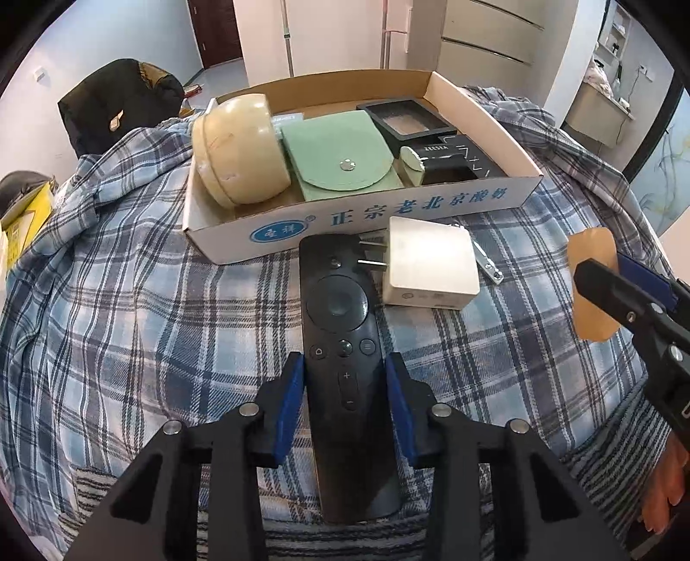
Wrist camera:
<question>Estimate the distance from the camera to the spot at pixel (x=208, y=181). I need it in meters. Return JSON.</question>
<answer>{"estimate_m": 0.12}</answer>
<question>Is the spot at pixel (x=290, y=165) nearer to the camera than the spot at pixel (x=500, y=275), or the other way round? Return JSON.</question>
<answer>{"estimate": "spot at pixel (x=500, y=275)"}</answer>
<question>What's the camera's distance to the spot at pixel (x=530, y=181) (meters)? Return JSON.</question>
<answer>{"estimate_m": 0.15}</answer>
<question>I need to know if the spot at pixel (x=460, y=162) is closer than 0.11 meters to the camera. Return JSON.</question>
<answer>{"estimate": false}</answer>
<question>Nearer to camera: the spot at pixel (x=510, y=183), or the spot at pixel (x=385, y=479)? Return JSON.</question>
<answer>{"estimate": "spot at pixel (x=385, y=479)"}</answer>
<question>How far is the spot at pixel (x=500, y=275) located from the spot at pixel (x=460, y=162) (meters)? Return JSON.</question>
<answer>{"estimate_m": 0.08}</answer>
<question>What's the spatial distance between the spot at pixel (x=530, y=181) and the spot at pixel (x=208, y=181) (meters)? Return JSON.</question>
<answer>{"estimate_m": 0.21}</answer>
